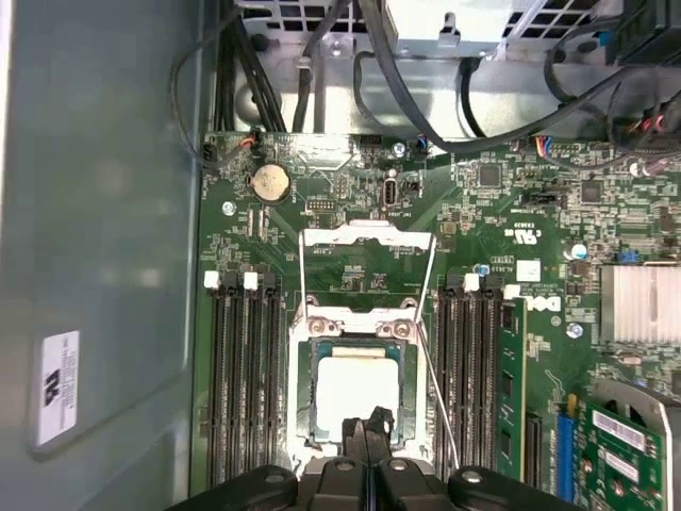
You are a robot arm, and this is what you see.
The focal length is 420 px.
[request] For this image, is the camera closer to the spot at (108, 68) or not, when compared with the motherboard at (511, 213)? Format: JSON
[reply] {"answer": true}
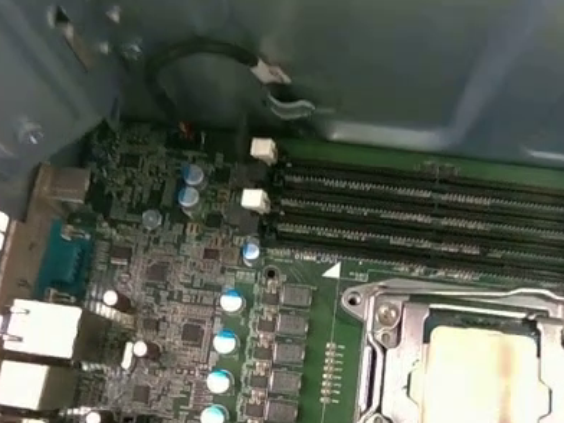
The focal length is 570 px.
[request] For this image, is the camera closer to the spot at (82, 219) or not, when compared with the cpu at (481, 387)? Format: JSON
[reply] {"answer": false}
